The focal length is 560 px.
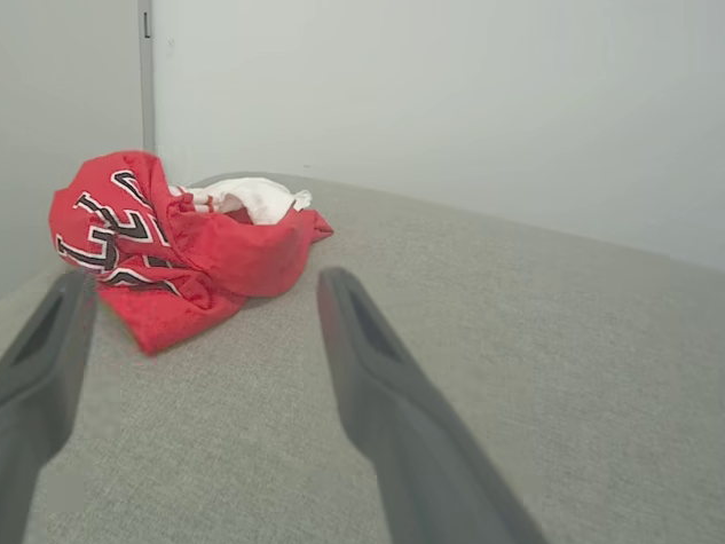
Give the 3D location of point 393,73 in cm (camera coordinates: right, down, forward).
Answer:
(3.7, -25.4, 73.6)

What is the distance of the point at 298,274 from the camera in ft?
1.23

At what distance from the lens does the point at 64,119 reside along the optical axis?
69.1 centimetres

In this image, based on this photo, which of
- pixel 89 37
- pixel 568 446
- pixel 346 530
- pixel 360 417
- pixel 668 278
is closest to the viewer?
pixel 360 417

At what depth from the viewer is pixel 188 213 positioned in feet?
1.11

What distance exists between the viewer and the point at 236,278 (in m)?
0.34

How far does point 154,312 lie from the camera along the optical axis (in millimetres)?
307

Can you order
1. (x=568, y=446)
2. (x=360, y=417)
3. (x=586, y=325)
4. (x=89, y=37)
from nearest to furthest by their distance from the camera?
(x=360, y=417) → (x=568, y=446) → (x=586, y=325) → (x=89, y=37)

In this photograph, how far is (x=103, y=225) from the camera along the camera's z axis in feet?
1.02

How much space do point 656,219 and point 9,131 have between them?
775mm

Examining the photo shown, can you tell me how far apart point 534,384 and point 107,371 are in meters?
0.23

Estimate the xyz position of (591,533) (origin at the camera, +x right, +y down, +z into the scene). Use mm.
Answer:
(91, 106, 257)

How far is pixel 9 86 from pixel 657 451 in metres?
0.70

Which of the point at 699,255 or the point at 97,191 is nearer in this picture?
the point at 97,191

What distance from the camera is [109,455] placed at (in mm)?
249

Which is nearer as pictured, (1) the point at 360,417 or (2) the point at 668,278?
(1) the point at 360,417

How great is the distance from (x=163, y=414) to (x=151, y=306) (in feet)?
0.22

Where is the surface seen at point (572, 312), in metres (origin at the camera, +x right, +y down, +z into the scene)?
(0.126, 0.024, 0.389)

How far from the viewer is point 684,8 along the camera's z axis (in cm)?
62.8

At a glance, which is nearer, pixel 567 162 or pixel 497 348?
pixel 497 348

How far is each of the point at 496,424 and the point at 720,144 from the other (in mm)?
529

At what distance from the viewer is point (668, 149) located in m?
0.69

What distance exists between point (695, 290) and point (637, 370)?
12.8 centimetres
